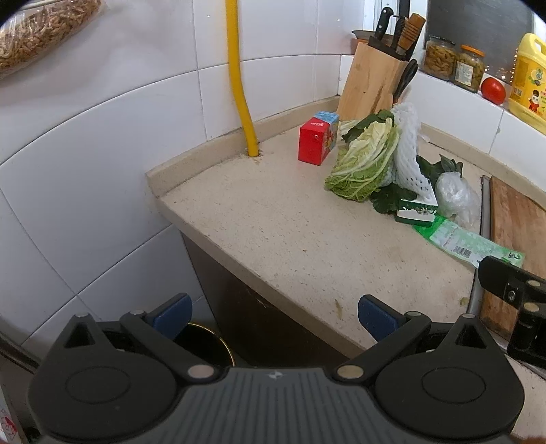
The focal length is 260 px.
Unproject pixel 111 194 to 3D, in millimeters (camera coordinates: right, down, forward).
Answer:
(-234, -56, 308)

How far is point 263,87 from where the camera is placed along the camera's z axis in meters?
0.442

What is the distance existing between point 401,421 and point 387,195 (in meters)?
0.333

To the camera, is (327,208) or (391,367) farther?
(327,208)

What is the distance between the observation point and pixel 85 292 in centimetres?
32.2

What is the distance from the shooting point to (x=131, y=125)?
28.4cm

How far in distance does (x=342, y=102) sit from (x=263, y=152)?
28.2 cm

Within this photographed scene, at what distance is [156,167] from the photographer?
0.350 m

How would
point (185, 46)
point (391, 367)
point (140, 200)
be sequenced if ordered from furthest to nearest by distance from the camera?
1. point (140, 200)
2. point (185, 46)
3. point (391, 367)

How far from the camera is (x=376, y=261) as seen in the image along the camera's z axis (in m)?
0.277

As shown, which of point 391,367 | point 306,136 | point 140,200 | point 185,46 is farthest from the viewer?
point 306,136

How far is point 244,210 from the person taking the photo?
341mm

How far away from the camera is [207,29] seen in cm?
28.1

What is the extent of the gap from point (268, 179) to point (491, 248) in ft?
1.165

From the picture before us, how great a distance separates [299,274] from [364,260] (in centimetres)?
7.9

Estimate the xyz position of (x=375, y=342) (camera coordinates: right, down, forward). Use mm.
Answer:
(95, 102, 209)

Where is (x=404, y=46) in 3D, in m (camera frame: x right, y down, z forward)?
(0.262, -0.374, 0.355)

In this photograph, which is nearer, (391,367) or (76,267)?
(391,367)

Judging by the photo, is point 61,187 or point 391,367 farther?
point 61,187

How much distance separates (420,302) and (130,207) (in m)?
0.410

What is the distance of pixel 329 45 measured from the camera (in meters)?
0.511

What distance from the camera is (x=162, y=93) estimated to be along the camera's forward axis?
0.296 m

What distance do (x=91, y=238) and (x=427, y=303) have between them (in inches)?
17.67
